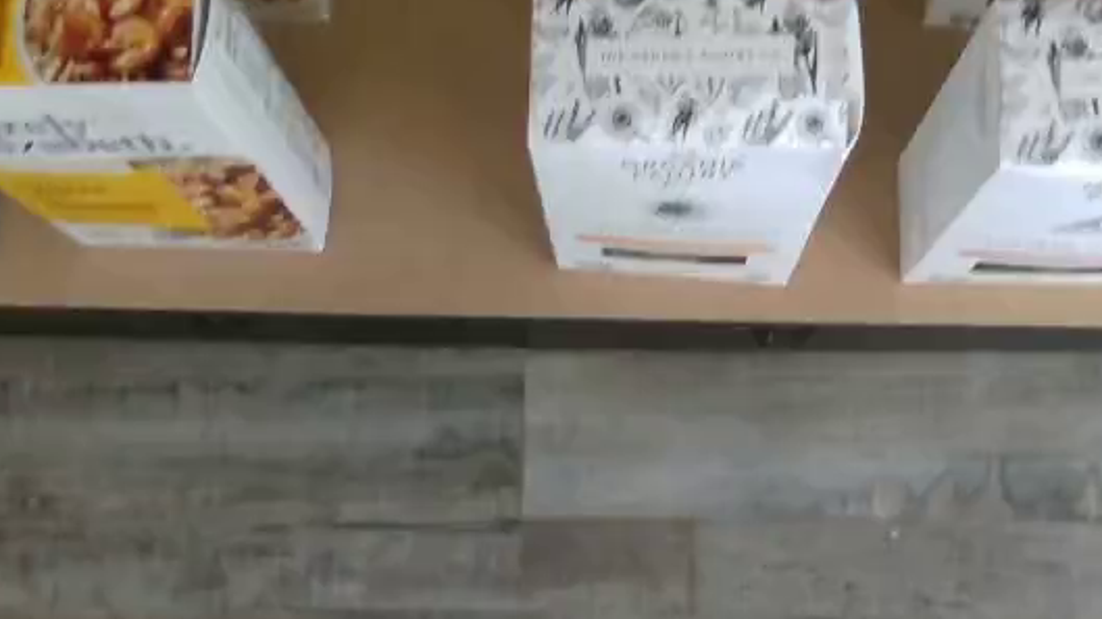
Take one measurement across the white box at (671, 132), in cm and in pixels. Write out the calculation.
Actual size ≈ 12.1 cm
Endpoints: (529, 126), (856, 140)
Size in pixels = √((856 - 529)² + (140 - 126)²) = 327 px
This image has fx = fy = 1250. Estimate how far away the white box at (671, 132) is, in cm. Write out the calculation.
Distance = focal length · actual size / size in pixels = 1250 · 12.1 / 327 = 46.3 cm
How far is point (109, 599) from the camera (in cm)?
71.7
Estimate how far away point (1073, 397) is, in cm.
69.6
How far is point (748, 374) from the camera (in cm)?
71.2
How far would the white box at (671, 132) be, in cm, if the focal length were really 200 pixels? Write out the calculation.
Distance = focal length · actual size / size in pixels = 200 · 12.1 / 327 = 7.4 cm
